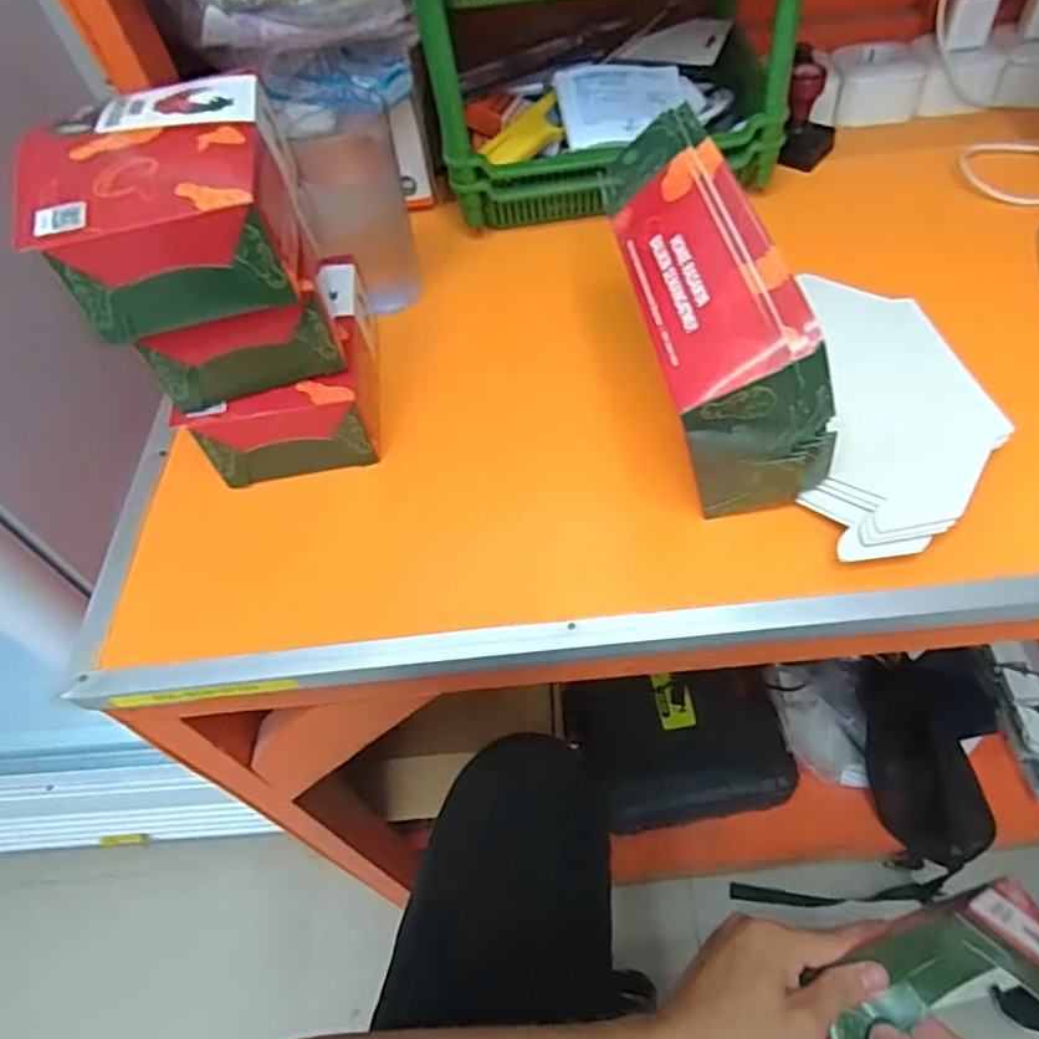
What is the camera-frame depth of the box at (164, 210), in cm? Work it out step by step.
Edge pixels: (14, 246), (291, 177)
Physical size across the line of sight ≈ 16.5 cm
Size in pixels = √((291 - 14)² + (246 - 177)²) = 285 px
Focal length ≈ 720 px
Distance = focal length · physical size / size in pixels = 720 · 16.5 / 285 = 41.7 cm
